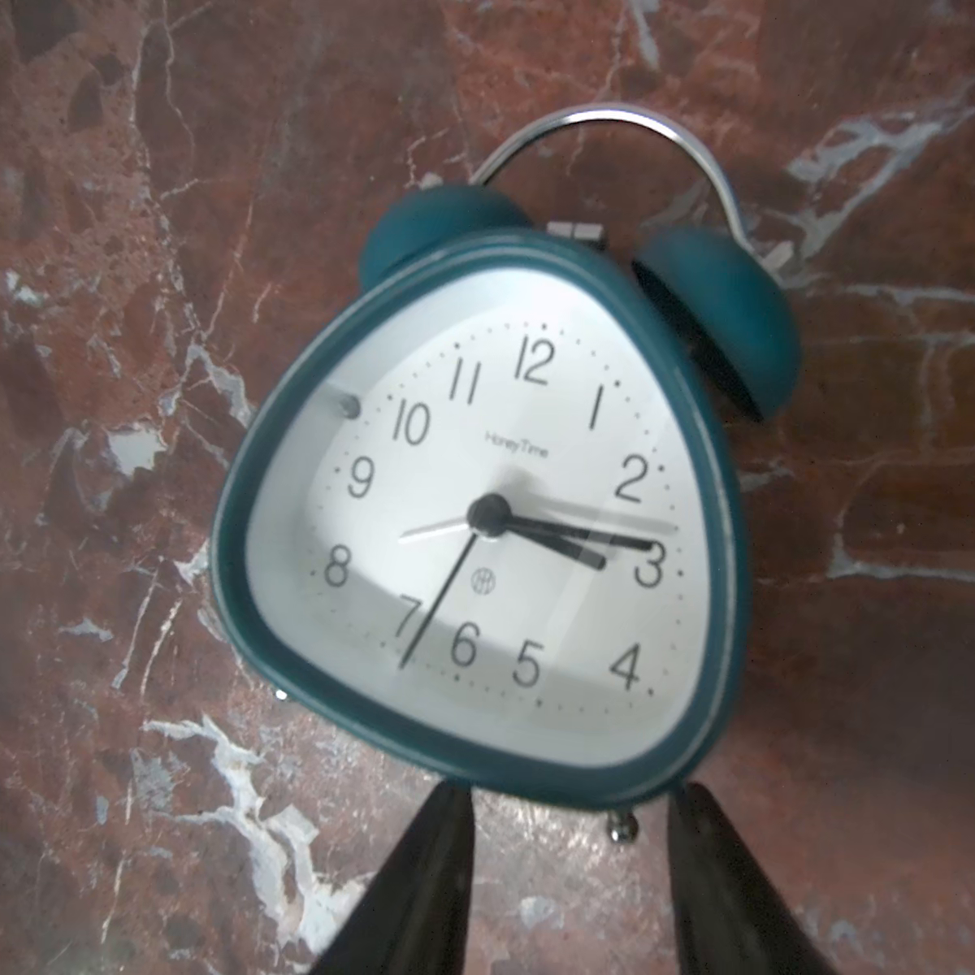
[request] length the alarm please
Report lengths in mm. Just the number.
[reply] 137
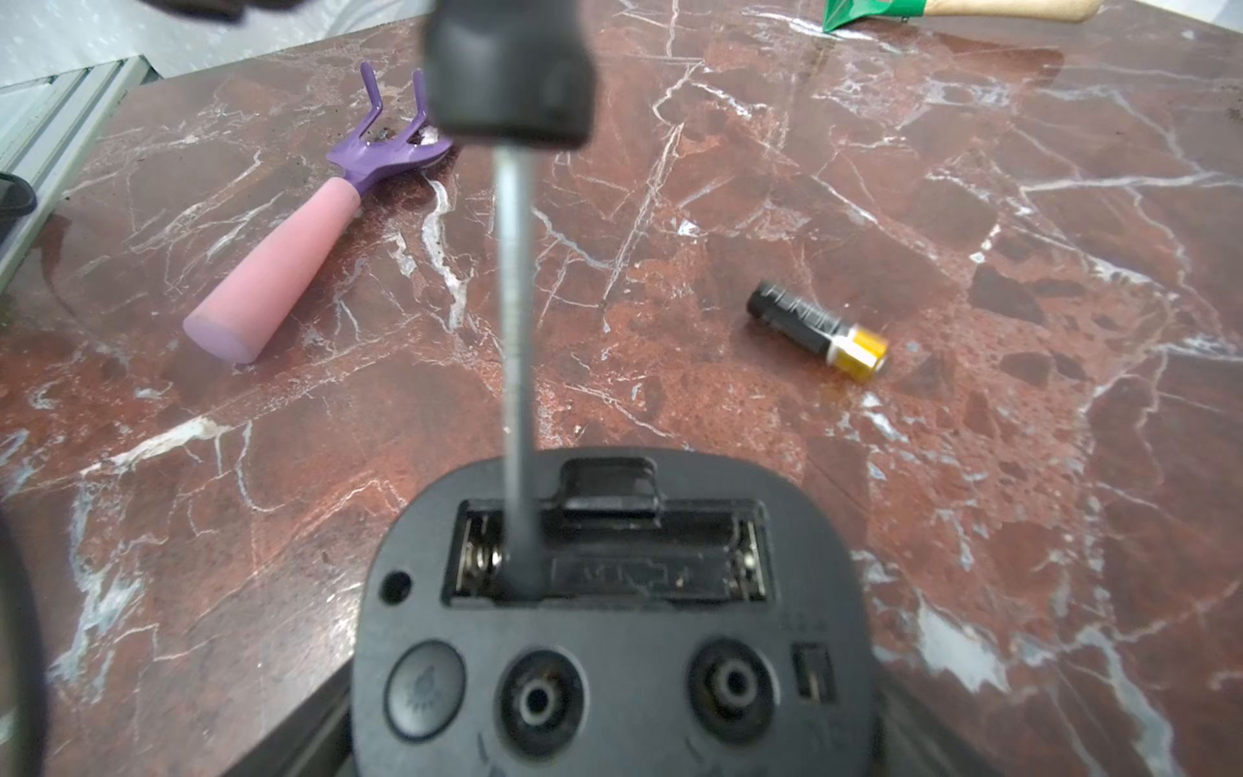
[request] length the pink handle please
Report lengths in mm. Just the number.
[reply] 102
